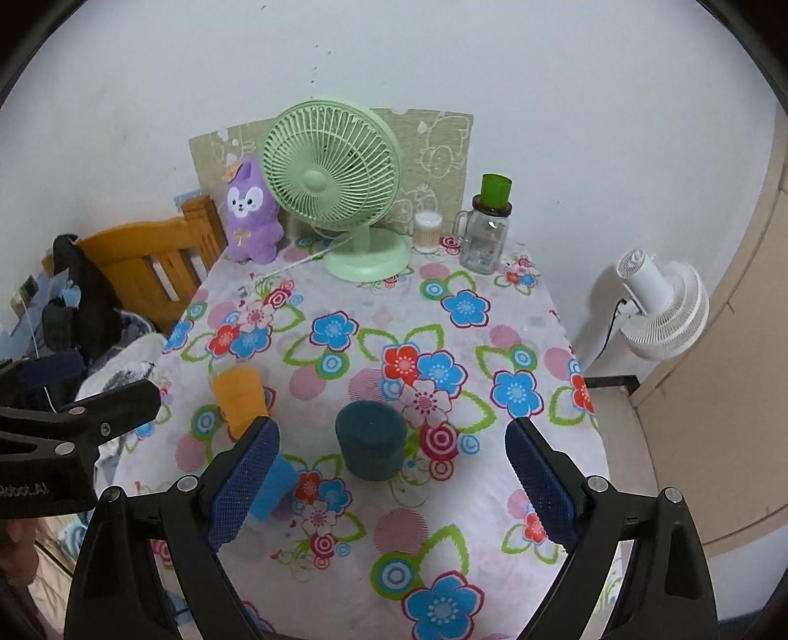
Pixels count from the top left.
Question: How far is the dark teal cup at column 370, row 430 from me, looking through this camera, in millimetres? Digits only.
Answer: 250

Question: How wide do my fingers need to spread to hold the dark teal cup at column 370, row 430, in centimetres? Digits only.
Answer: 5.8

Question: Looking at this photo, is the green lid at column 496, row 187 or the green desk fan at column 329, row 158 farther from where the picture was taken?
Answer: green lid

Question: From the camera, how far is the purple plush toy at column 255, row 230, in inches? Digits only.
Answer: 21.0

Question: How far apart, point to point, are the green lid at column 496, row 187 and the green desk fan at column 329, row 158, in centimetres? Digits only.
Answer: 27.5

